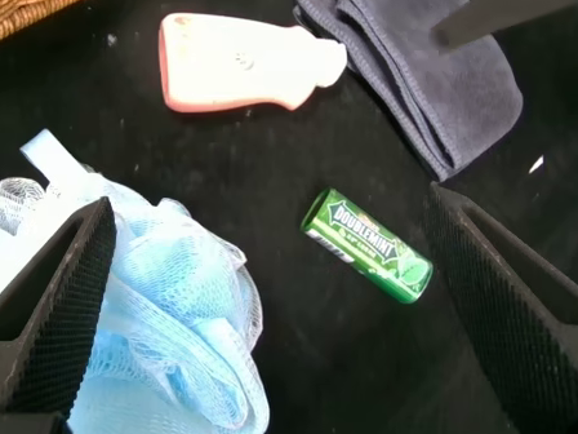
Which direction, right or left from the camera's perspective, does the pink bottle at (238, 63) travel if someone pushes it directly away from the green gum pack?
Left.
A hand sweeping in sideways from the left side of the frame would come level with which one first, the green gum pack or the pink bottle at (238, 63)?
The pink bottle.
